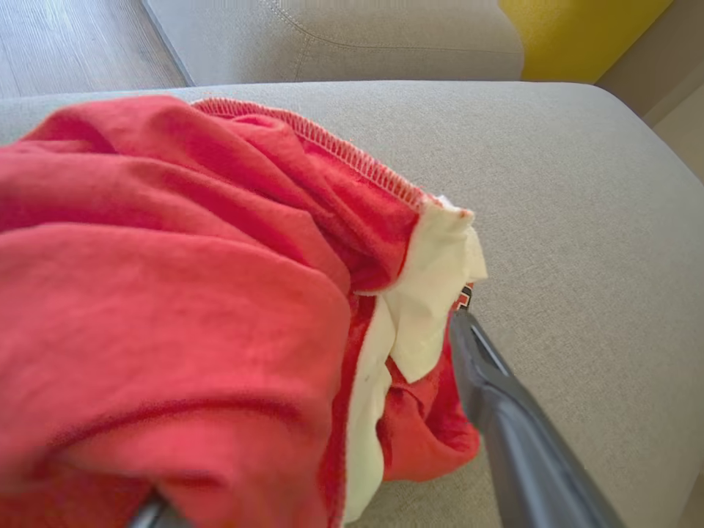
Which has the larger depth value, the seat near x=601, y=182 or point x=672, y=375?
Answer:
The seat near x=601, y=182 lies farther out.
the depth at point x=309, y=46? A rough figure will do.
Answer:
Its depth is about 44 centimetres.
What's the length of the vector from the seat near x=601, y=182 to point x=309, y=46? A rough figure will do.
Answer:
38 centimetres
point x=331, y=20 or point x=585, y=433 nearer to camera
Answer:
Closer: point x=585, y=433
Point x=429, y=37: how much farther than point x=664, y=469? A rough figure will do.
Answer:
Point x=429, y=37 is farther by 27 centimetres.
